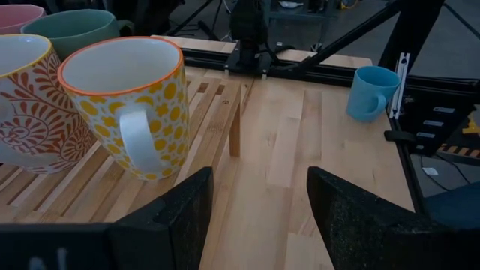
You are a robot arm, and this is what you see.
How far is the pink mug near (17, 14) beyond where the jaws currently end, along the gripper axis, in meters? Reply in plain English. In the pointing direction, the distance still to close between the jaws and the pink mug near (17, 14) is 0.217 meters.
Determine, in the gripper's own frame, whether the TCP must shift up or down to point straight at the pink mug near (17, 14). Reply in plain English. In the gripper frame, the vertical direction toward the pink mug near (17, 14) is up.
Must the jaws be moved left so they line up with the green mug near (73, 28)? Yes.
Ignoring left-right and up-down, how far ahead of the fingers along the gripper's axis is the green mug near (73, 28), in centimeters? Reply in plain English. To be level with the green mug near (73, 28), the gripper must still advance 21.0 centimeters.
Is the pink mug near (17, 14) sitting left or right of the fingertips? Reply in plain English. To reach the pink mug near (17, 14), the hand has to go left.
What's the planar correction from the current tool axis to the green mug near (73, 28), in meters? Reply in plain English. The alignment correction needed for the green mug near (73, 28) in the end effector's frame is 0.207 meters left and 0.078 meters up.
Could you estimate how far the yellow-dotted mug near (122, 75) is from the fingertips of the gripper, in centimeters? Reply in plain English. The distance from the fingertips to the yellow-dotted mug near (122, 75) is 16.1 centimeters.
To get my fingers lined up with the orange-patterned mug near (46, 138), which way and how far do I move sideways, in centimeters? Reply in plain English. Measured sideways from the fingers, the position of the orange-patterned mug near (46, 138) is 17.4 centimeters left.
